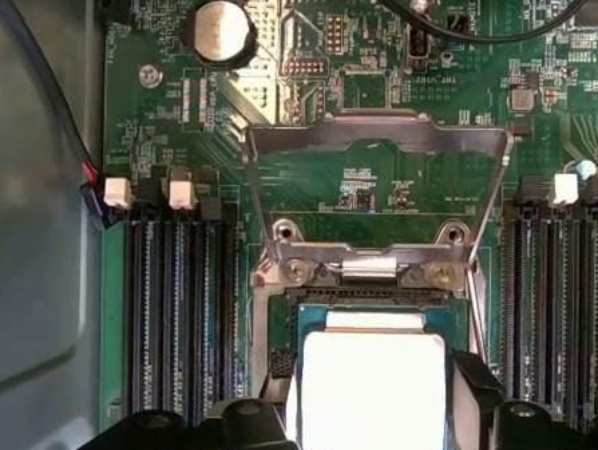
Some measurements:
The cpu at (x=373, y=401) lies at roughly 14 cm from the camera.
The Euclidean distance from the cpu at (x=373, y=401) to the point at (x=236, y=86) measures 11 cm.
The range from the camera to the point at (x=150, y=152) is 18 cm.
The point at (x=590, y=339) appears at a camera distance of 16 cm.
